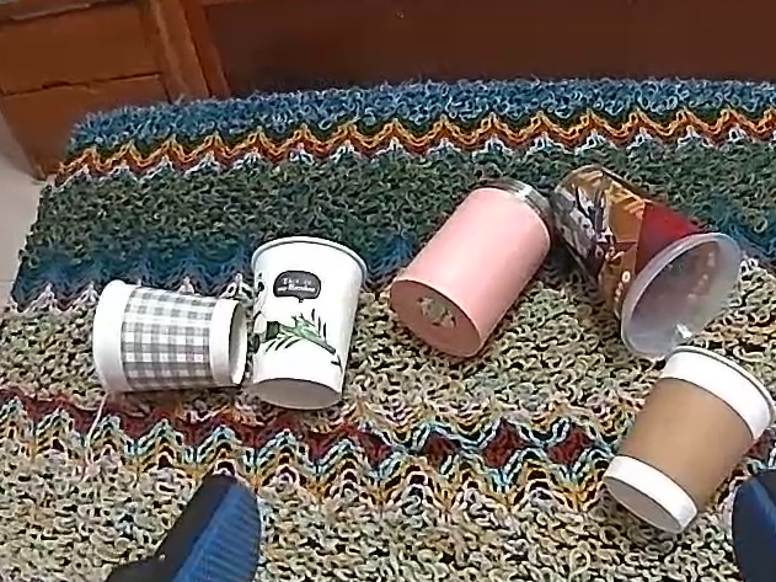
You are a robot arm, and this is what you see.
Which side of the pink cup near (463, 282), right or left from the camera's view, can a gripper come in from sideways with no risk of bumping the white panda cup near (305, 282)?
Options: right | left
right
Which side of the white panda cup near (305, 282) is the inner side, facing the pink cup near (463, 282), in the image, left or right?
Options: left | right
right
